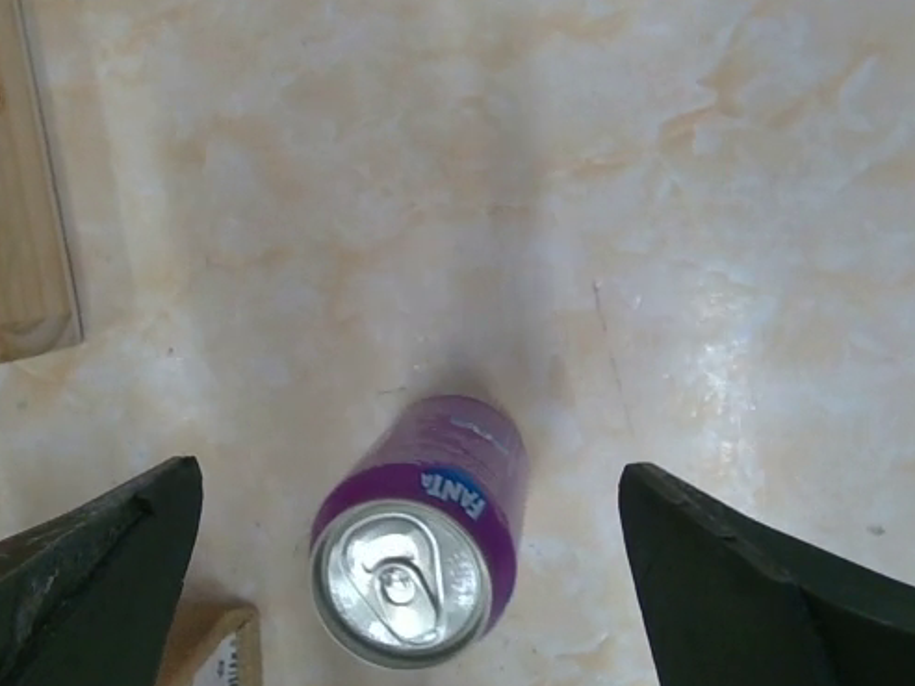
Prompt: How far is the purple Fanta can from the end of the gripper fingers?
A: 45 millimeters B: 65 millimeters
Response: B

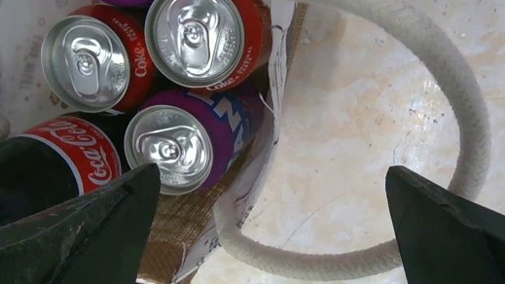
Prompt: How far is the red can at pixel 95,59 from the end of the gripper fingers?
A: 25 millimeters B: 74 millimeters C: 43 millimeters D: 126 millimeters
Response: D

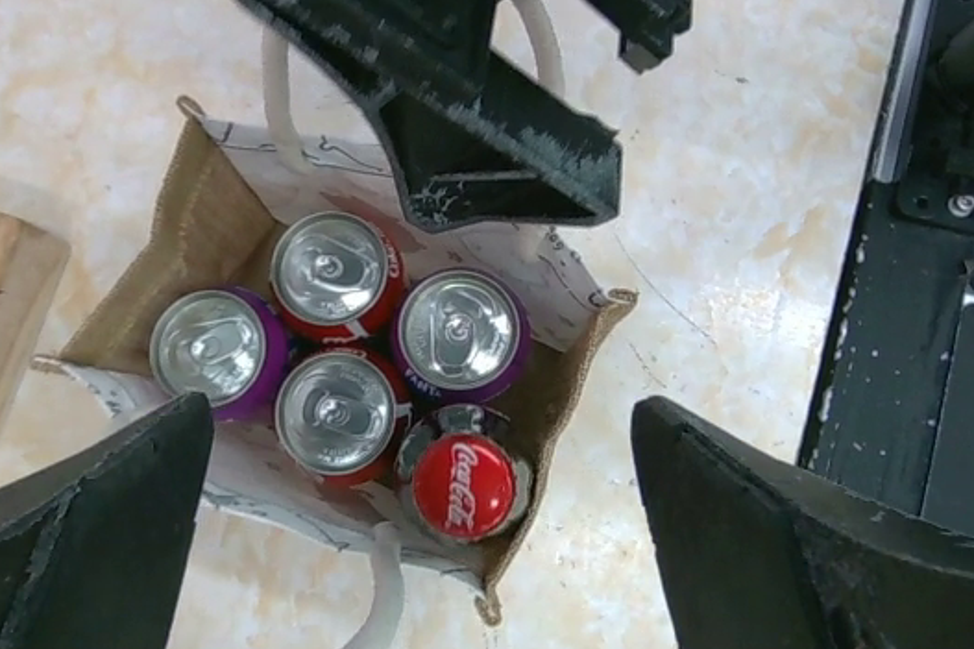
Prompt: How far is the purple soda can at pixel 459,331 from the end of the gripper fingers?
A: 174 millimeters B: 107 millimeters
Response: A

